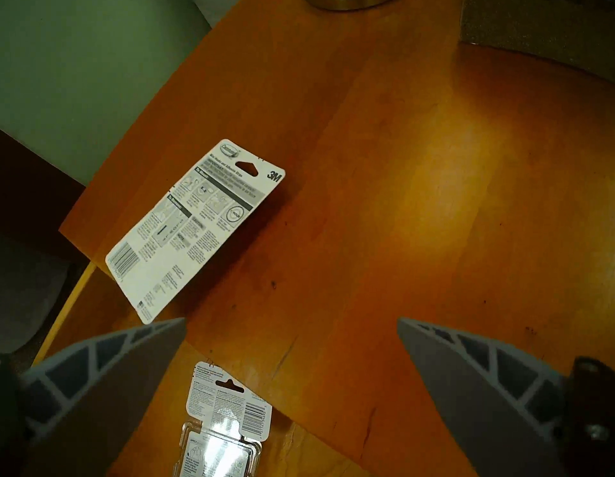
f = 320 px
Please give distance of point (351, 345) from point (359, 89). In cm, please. The Euclidean distance from point (351, 345) to point (359, 89) measures 24.7 centimeters.
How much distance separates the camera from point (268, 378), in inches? Point (268, 378) lies at roughly 9.0 inches from the camera.
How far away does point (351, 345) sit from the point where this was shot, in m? In camera coordinates, point (351, 345) has a depth of 0.222 meters.
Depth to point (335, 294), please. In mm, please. In camera coordinates, point (335, 294) has a depth of 239 millimeters.
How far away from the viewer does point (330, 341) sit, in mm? Measured from the camera, point (330, 341) is 227 millimeters away.
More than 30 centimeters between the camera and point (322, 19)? yes
